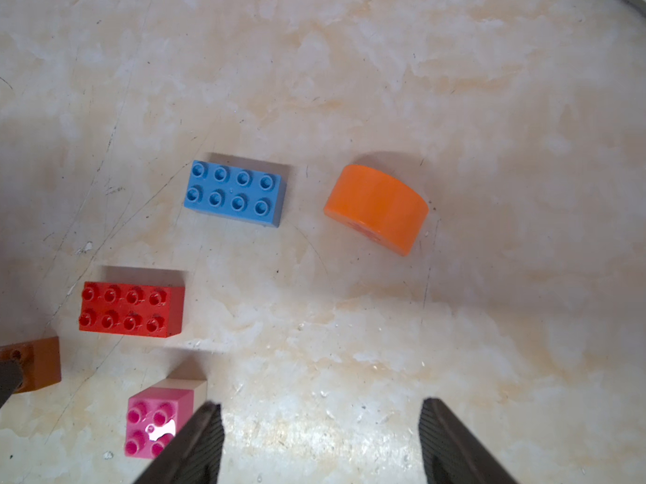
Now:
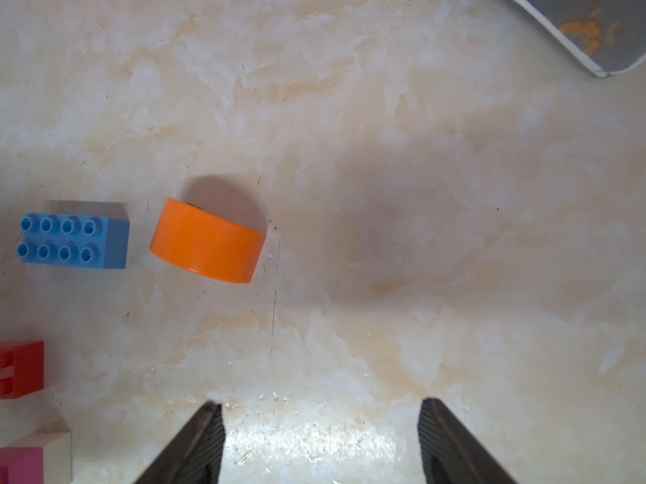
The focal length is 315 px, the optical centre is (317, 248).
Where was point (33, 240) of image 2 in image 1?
[203, 186]
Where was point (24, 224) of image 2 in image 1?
[196, 170]
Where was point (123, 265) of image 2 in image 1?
[278, 224]
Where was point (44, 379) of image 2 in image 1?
[182, 324]
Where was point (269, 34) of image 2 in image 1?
[443, 29]
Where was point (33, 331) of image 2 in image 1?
[175, 276]
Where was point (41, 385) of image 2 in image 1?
[180, 329]
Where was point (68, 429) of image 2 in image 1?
[204, 375]
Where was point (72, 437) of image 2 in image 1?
[208, 383]
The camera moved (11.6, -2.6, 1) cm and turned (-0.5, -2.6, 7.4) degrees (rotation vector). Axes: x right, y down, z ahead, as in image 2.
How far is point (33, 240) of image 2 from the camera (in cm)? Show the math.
Match in image 1: (203, 186)
Lens distortion: small
Corrected for the turn = (203, 186) rotated by (0.5, 2.6, -7.4) degrees = (212, 198)
Parallax in x = 212 - 33 = 179 px
Pixels from centre = 212 - 317 = -105 px
Depth = (focal length * move right - pixels from centre * move ahead) / parallax = (315 * 11.6 - (-105) * 1) / 179 = (3654 - (-105)) / 179 = 3759 / 179 = 21.0 cm
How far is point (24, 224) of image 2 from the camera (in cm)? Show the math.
Match in image 1: (196, 170)
Lens distortion: small
Corrected for the turn = (196, 170) rotated by (0.5, 2.6, -7.4) degrees = (203, 184)
Parallax in x = 203 - 24 = 179 px
Pixels from centre = 203 - 317 = -114 px
Depth = (focal length * move right - pixels from centre * move ahead) / parallax = (315 * 11.6 - (-114) * 1) / 179 = (3654 - (-114)) / 179 = 3768 / 179 = 21.1 cm
